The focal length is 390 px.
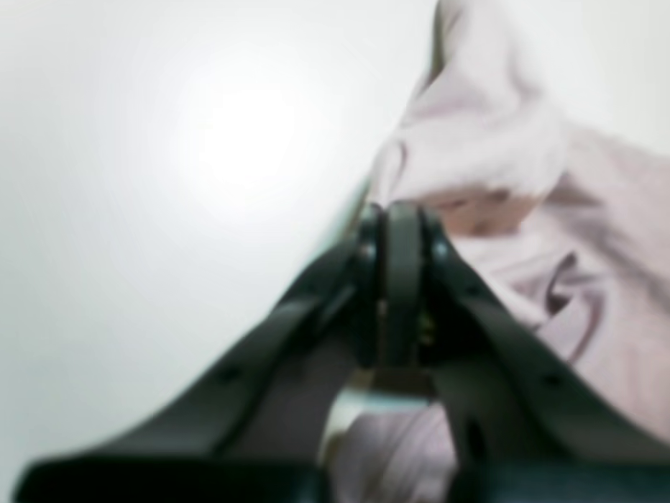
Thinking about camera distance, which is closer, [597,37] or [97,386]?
[97,386]

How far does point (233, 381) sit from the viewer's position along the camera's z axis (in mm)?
64

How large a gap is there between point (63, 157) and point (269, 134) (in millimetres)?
73

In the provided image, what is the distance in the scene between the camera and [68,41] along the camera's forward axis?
15.7cm

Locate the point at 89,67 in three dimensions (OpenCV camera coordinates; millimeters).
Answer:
(-90, -68, 158)

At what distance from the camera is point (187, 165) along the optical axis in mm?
165

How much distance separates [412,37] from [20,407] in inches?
9.18

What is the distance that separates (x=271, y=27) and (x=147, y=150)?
0.079 m

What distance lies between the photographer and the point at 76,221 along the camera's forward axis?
0.500 ft

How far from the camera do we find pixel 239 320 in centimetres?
16.6

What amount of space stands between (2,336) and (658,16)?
1.594 feet

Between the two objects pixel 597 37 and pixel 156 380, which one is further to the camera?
pixel 597 37

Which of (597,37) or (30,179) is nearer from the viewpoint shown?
(30,179)

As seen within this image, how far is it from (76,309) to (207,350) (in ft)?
0.150

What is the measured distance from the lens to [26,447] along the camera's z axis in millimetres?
141

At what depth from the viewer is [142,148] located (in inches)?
6.31

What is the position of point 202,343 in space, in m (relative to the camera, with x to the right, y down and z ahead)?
(-0.051, 0.036, 0.161)

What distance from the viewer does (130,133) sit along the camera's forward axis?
0.160m

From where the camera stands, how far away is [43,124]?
5.99 inches

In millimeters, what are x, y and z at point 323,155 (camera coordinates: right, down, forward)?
(-5, -44, 184)
